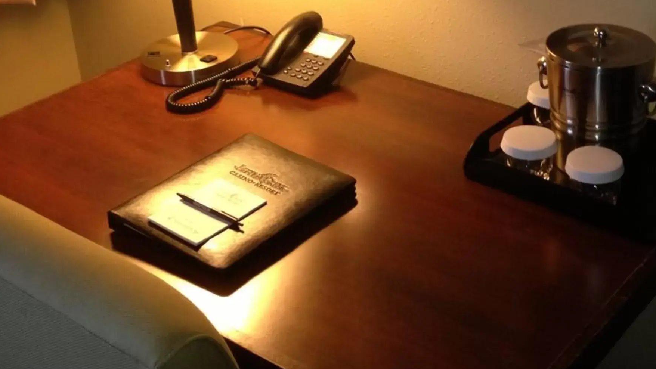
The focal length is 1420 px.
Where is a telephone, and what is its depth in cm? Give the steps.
Pixel: (279, 65)
Opposite edges: (167, 105), (353, 40)
Span in the image = √((353 - 167)² + (105 - 40)²) = 197 px
Actual span ≈ 33.1 cm
Depth = focal length · actual span / span in the image = 1420 · 33.1 / 197 = 238.6 cm
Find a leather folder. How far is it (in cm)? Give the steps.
Pixel: (249, 174)
Opposite edges: (110, 226), (348, 174)
Span in the image = √((348 - 110)² + (226 - 174)²) = 244 px
Actual span ≈ 34.4 cm
Depth = focal length · actual span / span in the image = 1420 · 34.4 / 244 = 200.2 cm
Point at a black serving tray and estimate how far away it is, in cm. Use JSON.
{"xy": [605, 207], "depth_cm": 192.0}
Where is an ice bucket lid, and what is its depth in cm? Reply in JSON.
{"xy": [600, 46], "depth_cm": 203.0}
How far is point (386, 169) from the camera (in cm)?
211.0
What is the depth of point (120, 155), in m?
2.180
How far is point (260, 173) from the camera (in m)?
2.054
